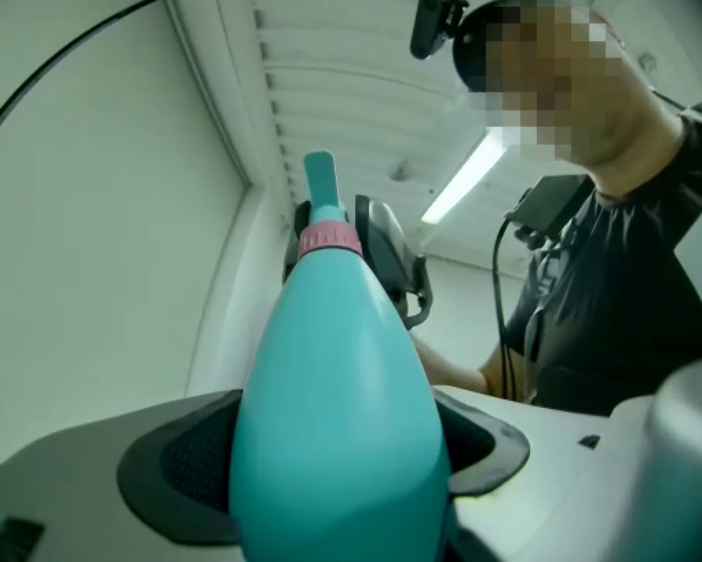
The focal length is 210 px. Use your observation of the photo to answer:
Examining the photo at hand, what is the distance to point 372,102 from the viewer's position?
1.356 metres

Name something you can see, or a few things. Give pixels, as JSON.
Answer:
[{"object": "teal spray bottle", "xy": [336, 390]}]

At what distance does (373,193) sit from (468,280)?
81.15 inches

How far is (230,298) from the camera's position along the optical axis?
67.65 inches

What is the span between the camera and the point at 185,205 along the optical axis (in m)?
1.136

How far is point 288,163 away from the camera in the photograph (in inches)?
82.84

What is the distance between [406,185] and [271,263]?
195.6cm

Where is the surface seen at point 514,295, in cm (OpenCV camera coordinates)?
(275.1, 22.9, 309.2)

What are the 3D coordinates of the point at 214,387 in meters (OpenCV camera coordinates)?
(-1.247, 0.995, 1.555)

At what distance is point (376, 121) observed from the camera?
1.522m

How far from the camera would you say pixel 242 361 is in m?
2.179

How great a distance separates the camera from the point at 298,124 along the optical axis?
1.608m

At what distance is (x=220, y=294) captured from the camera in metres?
1.706

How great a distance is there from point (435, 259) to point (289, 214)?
2.330 metres

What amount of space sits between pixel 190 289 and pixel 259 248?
0.974 m

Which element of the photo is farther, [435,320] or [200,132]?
[435,320]

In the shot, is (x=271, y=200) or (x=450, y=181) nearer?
(x=450, y=181)

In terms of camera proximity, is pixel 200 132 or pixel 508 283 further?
pixel 508 283
